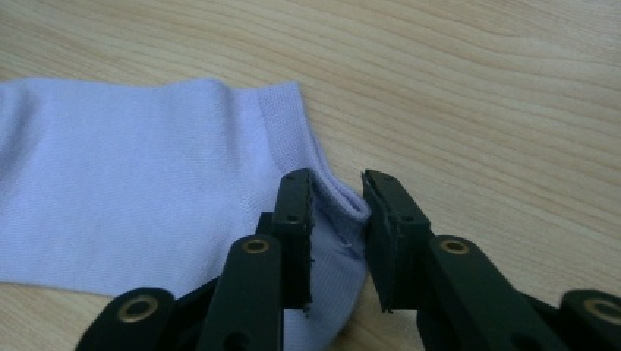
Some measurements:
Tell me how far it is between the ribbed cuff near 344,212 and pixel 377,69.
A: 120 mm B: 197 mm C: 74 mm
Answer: C
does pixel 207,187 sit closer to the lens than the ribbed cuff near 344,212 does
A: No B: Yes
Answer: A
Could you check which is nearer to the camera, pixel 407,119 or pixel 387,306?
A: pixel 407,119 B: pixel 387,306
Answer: B
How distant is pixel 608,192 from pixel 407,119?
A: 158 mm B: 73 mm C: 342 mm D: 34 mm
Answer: B
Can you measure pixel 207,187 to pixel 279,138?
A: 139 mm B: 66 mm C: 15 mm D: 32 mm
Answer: D
